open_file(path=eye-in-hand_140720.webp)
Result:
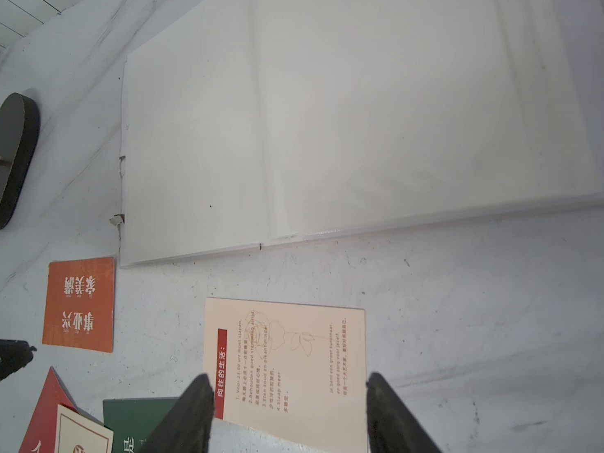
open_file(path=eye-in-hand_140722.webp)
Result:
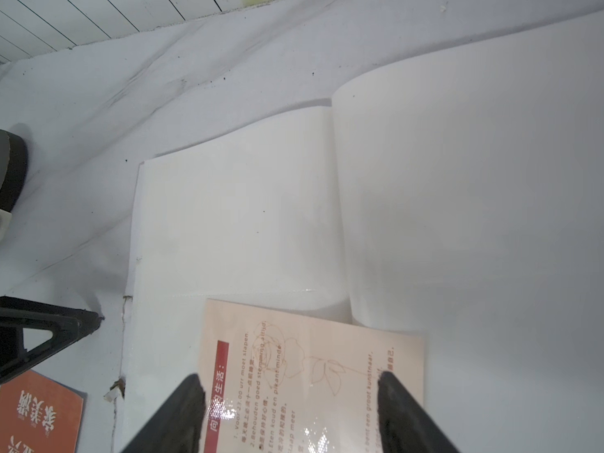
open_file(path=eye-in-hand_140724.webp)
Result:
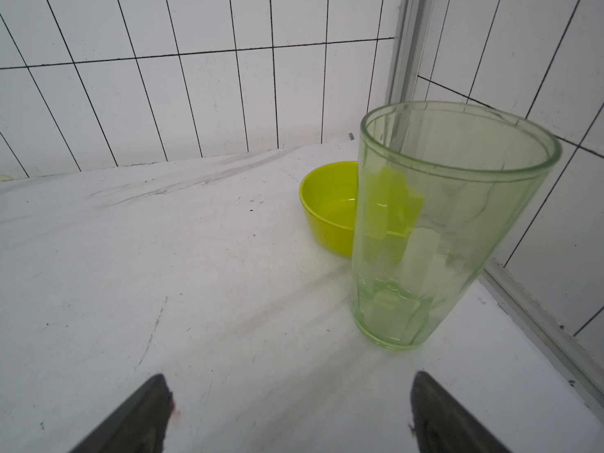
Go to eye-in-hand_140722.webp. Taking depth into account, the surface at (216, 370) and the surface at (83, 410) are 15.2 cm apart.
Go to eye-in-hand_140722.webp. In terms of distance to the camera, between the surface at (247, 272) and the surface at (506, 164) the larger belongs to the surface at (247, 272).
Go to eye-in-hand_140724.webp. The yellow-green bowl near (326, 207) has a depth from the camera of 30.5 cm.
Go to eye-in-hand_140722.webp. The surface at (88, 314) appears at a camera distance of 24.0 cm.
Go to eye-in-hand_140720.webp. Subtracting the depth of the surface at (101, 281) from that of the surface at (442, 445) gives -14.8 cm.
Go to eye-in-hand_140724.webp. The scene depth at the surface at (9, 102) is 35.5 cm.
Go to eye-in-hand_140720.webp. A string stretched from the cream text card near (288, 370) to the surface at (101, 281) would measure 25.6 cm.
